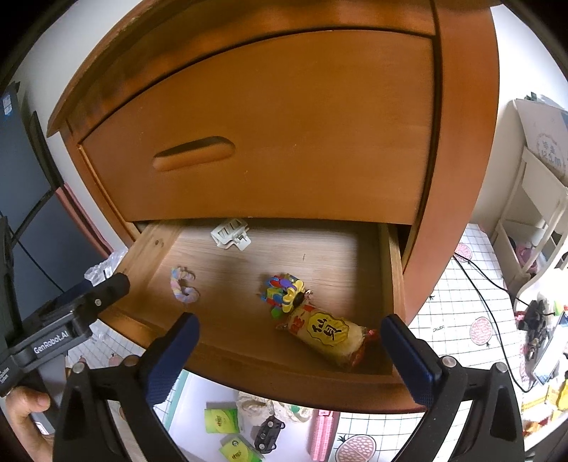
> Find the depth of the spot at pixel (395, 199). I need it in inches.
6 in.
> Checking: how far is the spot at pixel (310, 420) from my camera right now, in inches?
11 in.
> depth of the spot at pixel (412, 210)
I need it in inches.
6 in.
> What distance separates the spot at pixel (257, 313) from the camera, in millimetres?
251 mm.
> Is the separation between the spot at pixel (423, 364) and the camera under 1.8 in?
No.
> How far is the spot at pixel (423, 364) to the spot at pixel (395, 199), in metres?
0.12 m.
